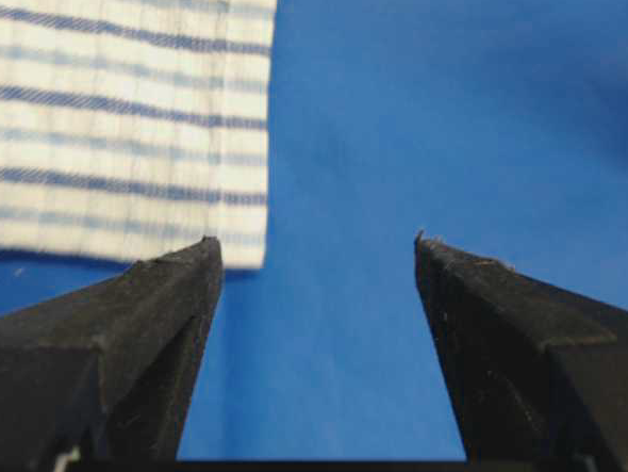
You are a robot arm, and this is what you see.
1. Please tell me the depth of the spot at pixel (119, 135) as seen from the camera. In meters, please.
0.233 m
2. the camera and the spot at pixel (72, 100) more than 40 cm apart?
no
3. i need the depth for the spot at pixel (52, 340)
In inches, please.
3.7 in
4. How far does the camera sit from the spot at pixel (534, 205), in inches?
11.0 in
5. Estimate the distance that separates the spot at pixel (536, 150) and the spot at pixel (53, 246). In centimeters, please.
19.1 cm
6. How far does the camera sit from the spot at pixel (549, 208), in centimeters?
28.0 cm
